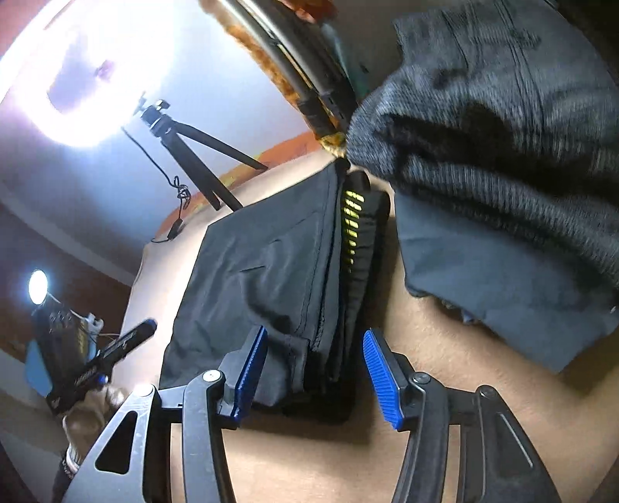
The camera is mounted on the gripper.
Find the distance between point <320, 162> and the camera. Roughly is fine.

27 centimetres.

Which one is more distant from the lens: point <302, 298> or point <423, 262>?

Point <302, 298>.

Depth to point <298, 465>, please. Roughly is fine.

12 centimetres.

